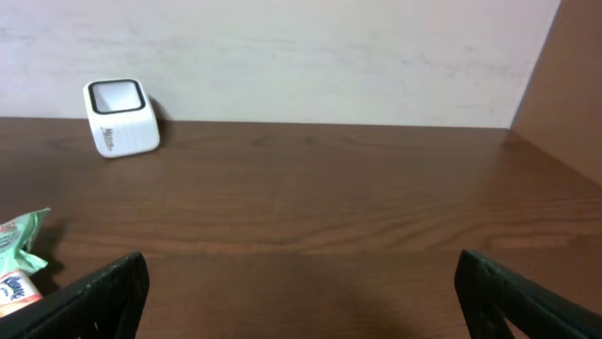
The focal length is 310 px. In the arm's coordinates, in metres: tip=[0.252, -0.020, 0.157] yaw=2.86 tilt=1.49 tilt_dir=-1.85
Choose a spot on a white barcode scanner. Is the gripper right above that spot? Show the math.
White barcode scanner: at (122, 119)
Going straight down, the gripper lands: below the image
Offset right in the image ≈ -0.257 m
Offset up in the image ≈ 0.353 m
Image right, in the arm's axes = (cos(yaw), sin(yaw)) = (cos(2.86), sin(2.86)) = (-0.961, 0.278)
Image up, in the arm's axes = (-sin(yaw), cos(yaw)) = (-0.278, -0.961)
Move = offset right · image right + offset up · image up = -0.257 · (-0.961, 0.278) + 0.353 · (-0.278, -0.961) = (0.149, -0.411) m
Target = tip + move = (0.252, -0.020) + (0.149, -0.411) = (0.401, -0.431) m
Distance to move = √(0.149² + (-0.411)²) = 0.437 m
Lined up (within 0.02 m)? 0.437 ≥ 0.02, so no
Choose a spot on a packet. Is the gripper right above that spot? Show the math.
Packet: at (20, 230)
Going straight down, the gripper lands: below the image
Offset right in the image ≈ -0.253 m
Offset up in the image ≈ 0.147 m
Image right, in the arm's axes = (cos(yaw), sin(yaw)) = (cos(2.86), sin(2.86)) = (-0.961, 0.278)
Image up, in the arm's axes = (-sin(yaw), cos(yaw)) = (-0.278, -0.961)
Move = offset right · image right + offset up · image up = -0.253 · (-0.961, 0.278) + 0.147 · (-0.278, -0.961) = (0.202, -0.212) m
Target = tip + move = (0.252, -0.020) + (0.202, -0.212) = (0.454, -0.232) m
Distance to move = √(0.202² + (-0.212)²) = 0.293 m
Lined up (within 0.02 m)? 0.293 ≥ 0.02, so no
